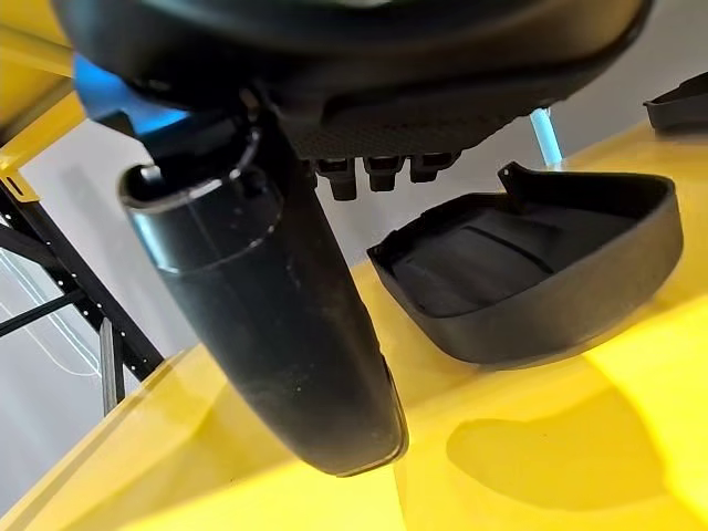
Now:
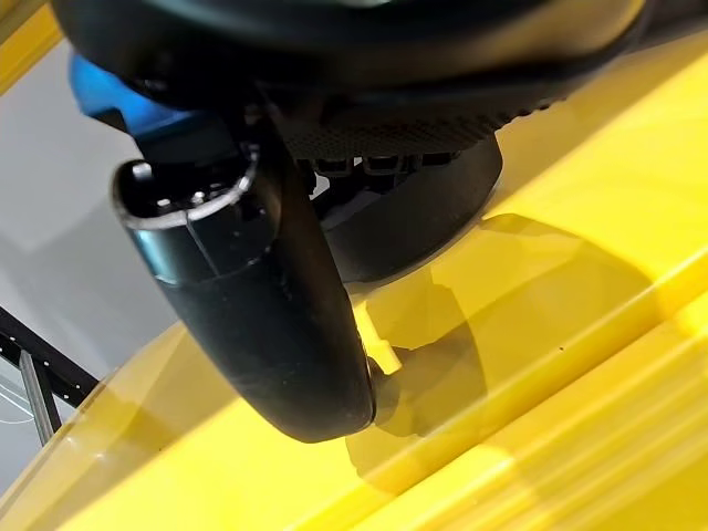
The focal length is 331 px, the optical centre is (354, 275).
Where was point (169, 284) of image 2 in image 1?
on the gripper
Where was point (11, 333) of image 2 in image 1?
[98, 298]
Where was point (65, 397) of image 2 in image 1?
[132, 369]
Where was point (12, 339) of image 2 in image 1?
[99, 305]
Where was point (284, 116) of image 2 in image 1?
on the gripper
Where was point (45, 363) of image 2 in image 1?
[122, 333]
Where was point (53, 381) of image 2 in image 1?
[126, 352]
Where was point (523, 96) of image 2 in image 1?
on the gripper
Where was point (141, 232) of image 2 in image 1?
on the gripper
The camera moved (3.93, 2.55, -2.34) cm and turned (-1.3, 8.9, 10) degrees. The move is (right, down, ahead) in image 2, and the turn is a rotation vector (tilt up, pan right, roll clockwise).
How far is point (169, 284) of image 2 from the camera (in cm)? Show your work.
In image 1: it moves with the camera, so can't triangulate
Estimated depth ≈ 5.5 cm
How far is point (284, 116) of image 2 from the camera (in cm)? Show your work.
In image 1: it moves with the camera, so can't triangulate
Estimated depth ≈ 5.5 cm
